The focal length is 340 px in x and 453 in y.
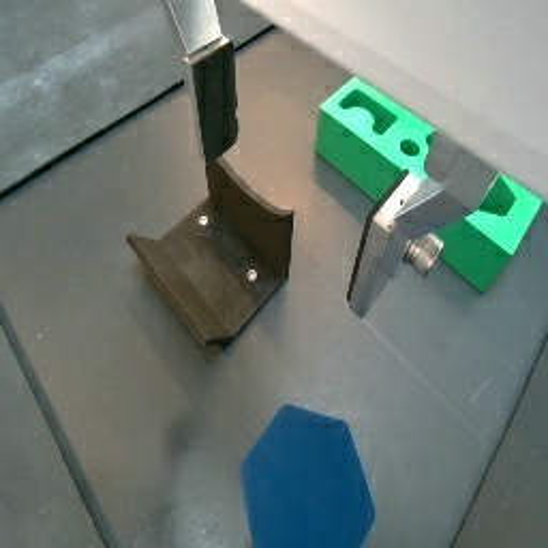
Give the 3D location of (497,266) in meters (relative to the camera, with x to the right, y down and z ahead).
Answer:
(0.218, -0.005, 0.314)

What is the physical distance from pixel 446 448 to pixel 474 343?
0.284ft

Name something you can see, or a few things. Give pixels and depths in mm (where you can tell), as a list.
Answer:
- green board [407, 161]
- dark grey arch-shaped block [217, 268]: 340 mm

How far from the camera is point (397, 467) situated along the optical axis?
0.873 ft

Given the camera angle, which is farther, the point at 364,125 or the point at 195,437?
the point at 364,125

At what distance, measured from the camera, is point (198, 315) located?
29.1 cm

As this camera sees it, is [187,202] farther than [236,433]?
Yes

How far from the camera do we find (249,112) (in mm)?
464

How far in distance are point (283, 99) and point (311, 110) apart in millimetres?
43

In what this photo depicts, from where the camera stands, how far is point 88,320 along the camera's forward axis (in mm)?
321

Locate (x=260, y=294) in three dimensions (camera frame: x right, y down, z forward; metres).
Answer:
(-0.008, 0.015, 0.327)

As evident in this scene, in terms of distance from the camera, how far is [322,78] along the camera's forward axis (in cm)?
50.3

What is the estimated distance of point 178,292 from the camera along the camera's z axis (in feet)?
0.98

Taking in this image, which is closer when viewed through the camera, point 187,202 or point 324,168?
point 187,202

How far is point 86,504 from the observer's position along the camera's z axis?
0.25m

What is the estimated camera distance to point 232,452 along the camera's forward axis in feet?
0.89

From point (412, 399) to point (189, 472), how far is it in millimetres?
193

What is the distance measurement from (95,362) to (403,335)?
11.32 inches
